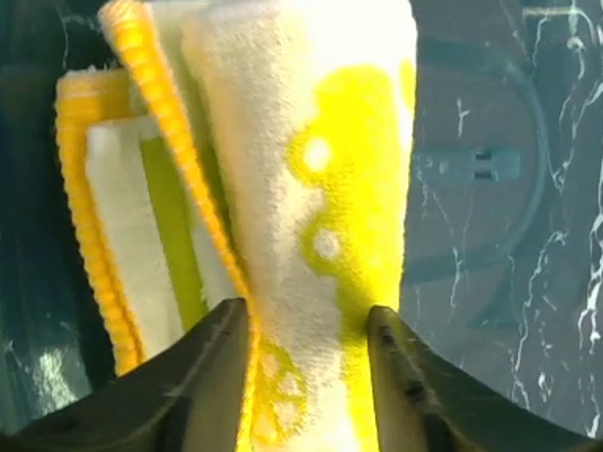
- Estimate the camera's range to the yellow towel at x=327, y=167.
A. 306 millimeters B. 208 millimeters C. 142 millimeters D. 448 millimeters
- C. 142 millimeters
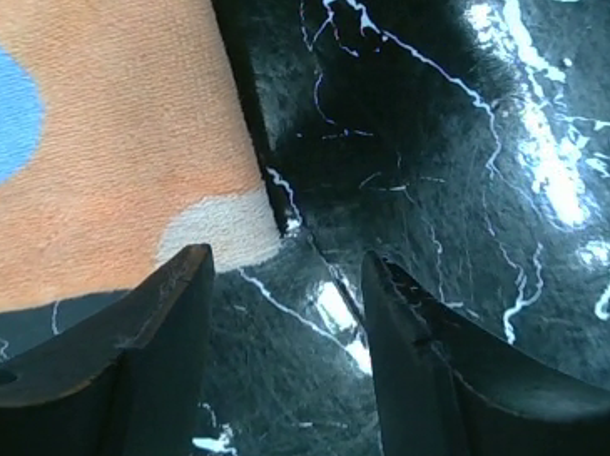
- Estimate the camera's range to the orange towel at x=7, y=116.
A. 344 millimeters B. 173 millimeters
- B. 173 millimeters
